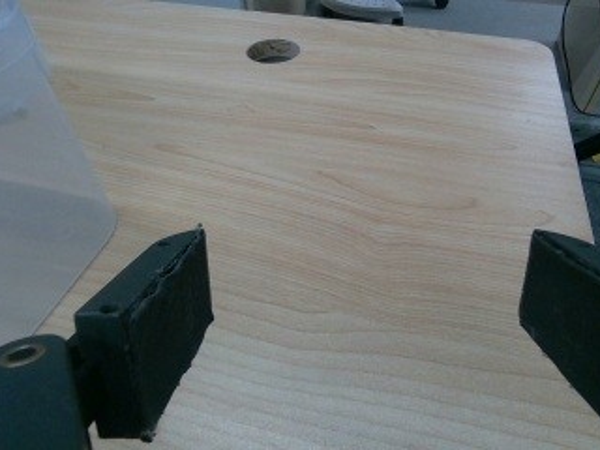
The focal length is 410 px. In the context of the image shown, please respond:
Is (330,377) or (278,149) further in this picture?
(278,149)

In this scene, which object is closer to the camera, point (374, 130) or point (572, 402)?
point (572, 402)

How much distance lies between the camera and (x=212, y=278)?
211 millimetres

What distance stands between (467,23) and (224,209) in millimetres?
1914

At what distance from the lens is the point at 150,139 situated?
0.295m

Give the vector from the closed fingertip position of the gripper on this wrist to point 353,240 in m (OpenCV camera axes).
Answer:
(0.012, 0.002, 0.109)

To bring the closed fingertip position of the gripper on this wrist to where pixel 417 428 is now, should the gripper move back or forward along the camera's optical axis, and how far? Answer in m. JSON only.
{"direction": "forward", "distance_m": 0.044}

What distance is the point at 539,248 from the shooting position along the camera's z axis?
3.35 inches

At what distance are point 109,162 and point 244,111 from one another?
0.332 ft

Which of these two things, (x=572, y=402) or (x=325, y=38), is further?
(x=325, y=38)

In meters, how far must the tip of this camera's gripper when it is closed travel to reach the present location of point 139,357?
0.063

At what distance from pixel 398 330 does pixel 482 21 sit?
6.532ft

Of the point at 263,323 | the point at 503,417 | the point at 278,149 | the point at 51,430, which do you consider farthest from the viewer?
the point at 278,149

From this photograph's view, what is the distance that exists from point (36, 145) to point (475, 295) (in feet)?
0.681

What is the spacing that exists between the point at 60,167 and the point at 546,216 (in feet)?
0.830

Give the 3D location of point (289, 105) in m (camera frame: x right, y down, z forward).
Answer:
(-0.007, -0.092, 0.316)

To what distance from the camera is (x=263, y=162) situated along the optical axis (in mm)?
271

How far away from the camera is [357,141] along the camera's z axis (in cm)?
28.1

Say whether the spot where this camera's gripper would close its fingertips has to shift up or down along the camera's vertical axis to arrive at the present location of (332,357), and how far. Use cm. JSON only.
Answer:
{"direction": "down", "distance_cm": 5.1}

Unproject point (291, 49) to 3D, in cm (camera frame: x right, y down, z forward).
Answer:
(-0.7, -16.4, 38.3)

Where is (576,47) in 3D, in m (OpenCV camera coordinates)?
(0.980, -0.629, 1.368)

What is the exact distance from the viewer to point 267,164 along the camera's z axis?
26.9 centimetres

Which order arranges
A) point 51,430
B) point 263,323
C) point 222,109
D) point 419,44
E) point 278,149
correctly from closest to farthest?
point 51,430 < point 263,323 < point 278,149 < point 222,109 < point 419,44

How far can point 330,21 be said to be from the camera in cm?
42.2

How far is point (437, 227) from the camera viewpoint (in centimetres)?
22.3

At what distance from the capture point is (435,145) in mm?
273

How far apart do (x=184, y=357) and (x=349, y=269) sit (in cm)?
13.4
